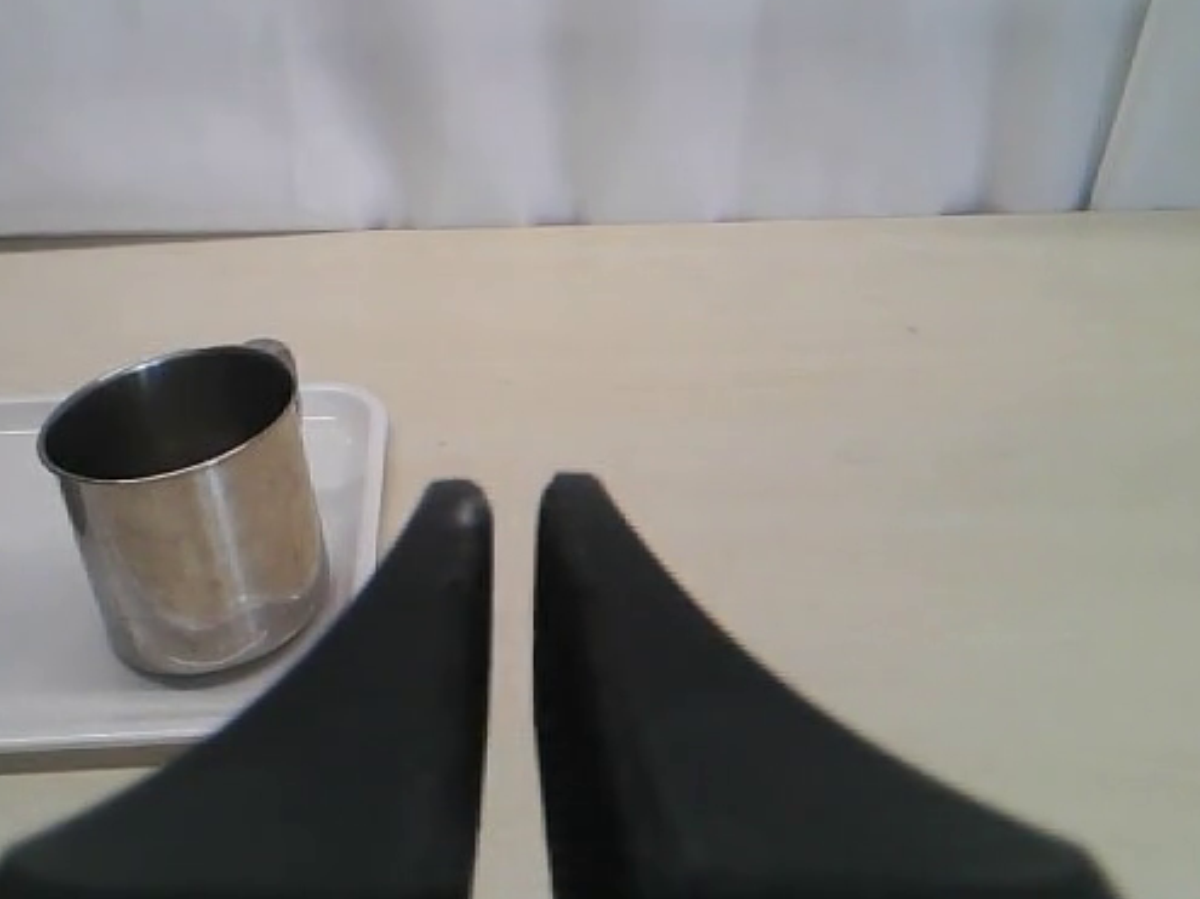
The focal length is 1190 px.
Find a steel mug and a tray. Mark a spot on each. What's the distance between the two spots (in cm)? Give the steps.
Steel mug: at (180, 544), depth ≈ 36.1 cm
Tray: at (15, 677), depth ≈ 39.9 cm
Gap in the image plane ≈ 8.2 cm
Depth gap = 39.9 - 36.1 = 3.8 cm
Total distance = √(gap in the image plane² + depth gap²) = √(8.2² + 3.8²) = 9.0 cm
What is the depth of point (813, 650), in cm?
39.7
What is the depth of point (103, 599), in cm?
38.4
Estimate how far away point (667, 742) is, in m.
0.068
